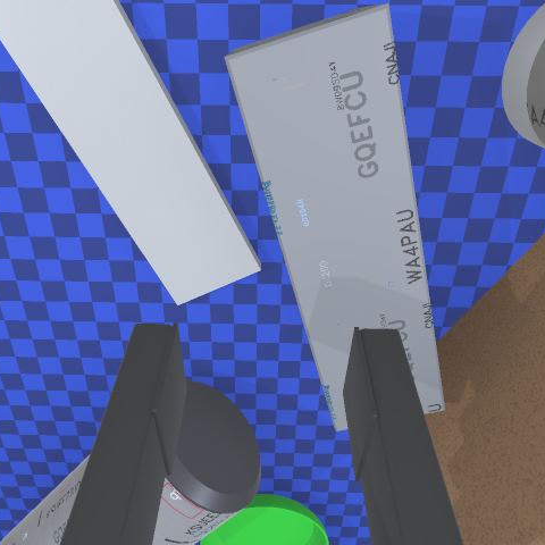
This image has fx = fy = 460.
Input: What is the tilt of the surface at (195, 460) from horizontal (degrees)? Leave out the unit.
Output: 90
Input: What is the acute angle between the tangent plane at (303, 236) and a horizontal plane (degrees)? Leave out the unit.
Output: 0
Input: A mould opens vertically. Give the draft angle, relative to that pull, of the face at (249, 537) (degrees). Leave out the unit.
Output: 90
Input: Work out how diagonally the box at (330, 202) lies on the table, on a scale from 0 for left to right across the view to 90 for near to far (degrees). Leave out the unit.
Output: 75
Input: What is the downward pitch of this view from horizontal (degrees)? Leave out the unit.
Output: 62
